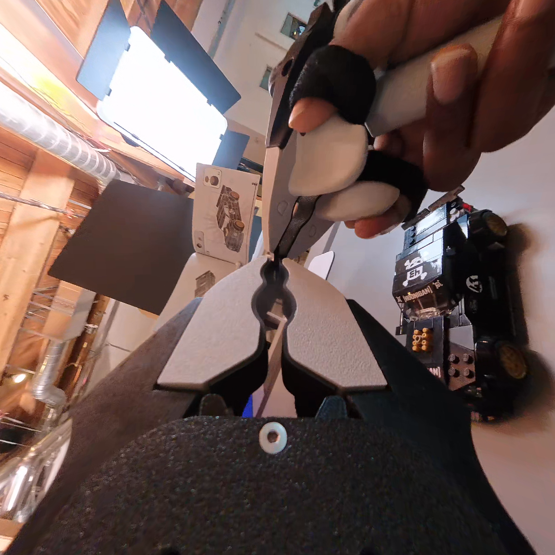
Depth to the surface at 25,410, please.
3.907 metres

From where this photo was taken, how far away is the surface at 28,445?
3.466 metres

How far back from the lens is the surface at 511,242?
0.165 metres

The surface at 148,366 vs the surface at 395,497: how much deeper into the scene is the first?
0.026 metres

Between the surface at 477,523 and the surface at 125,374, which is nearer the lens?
the surface at 477,523

